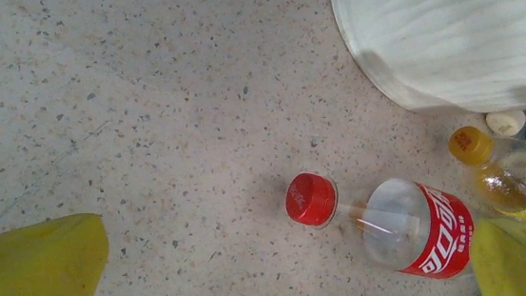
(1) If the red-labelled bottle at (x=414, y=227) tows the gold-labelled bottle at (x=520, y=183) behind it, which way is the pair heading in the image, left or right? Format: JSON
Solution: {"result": "left"}
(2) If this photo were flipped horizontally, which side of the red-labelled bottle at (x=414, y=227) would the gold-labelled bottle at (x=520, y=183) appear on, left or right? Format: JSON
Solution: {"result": "left"}
